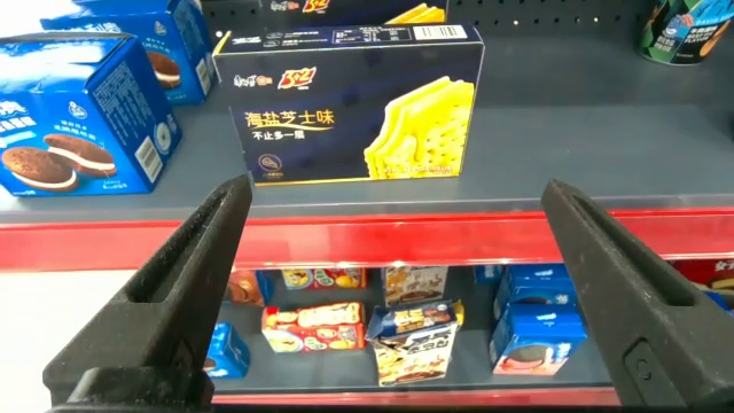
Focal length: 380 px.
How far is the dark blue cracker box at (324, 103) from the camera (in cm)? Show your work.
True span ~ 16.3 cm
Edge pixels: (229, 108), (474, 97)
Span in pixels = sqrt((474 - 229)**2 + (108 - 97)**2) = 245 px
Distance = focal length * true span / span in pixels = 380 * 16.3 / 245 = 25.3 cm
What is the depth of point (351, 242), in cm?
28.5
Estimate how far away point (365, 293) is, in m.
0.682
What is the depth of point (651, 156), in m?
0.305
